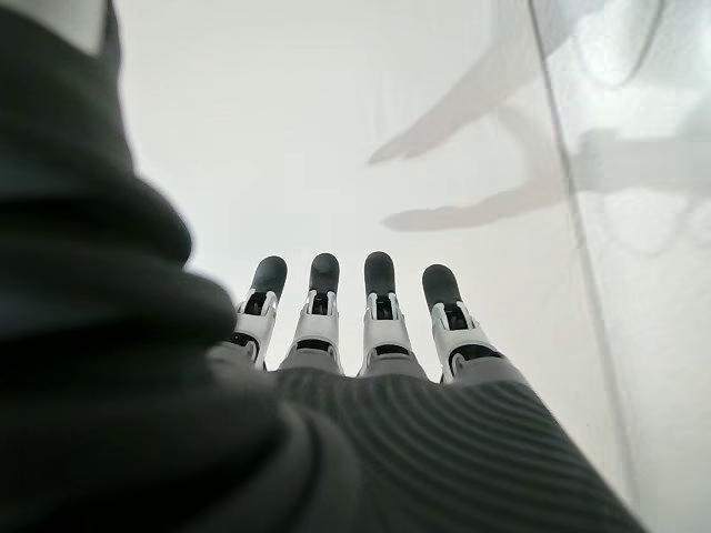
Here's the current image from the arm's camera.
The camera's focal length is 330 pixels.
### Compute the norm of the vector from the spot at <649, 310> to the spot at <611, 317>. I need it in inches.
1.8in

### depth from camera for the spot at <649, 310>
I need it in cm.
47.5cm

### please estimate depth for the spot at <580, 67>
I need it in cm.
41.0cm

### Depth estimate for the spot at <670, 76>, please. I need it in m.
0.358m

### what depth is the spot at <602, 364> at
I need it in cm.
51.6cm

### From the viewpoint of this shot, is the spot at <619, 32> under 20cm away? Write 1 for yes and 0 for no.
0

